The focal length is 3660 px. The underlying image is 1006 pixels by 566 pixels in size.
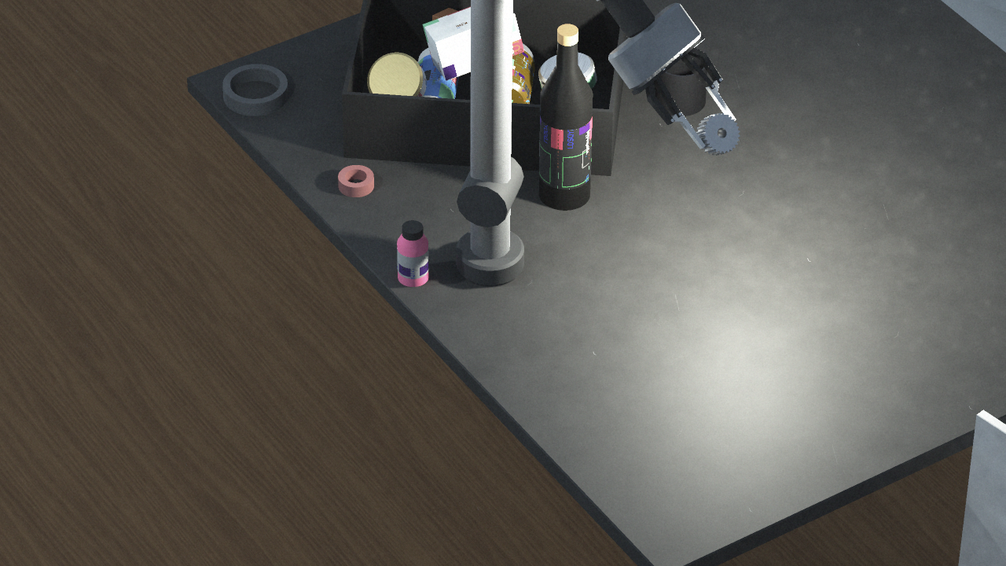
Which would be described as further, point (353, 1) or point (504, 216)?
point (353, 1)

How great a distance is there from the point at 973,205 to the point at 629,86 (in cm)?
68.9

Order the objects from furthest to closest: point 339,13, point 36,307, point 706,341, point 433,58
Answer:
point 339,13, point 36,307, point 433,58, point 706,341

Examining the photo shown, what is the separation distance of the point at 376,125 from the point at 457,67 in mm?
159

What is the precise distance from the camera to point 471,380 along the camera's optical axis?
16.724 ft

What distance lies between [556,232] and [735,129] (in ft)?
1.42

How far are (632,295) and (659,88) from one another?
38.3cm

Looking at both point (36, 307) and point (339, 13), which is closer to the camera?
point (36, 307)

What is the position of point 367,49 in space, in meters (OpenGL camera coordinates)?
(-0.208, 0.357, -5.601)

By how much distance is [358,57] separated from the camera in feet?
18.04

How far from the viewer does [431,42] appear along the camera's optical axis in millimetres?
5468

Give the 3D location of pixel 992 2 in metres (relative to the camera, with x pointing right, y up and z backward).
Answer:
(0.934, 0.535, -6.979)

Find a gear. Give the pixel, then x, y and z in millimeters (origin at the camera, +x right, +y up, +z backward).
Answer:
[725,132], at (303, 205, -4991)

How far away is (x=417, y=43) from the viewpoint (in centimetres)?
566.8

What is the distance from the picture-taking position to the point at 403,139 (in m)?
5.42

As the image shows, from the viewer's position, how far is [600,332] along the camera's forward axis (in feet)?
16.93

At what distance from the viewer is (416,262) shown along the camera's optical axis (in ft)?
17.08

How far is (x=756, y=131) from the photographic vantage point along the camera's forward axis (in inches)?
216.90
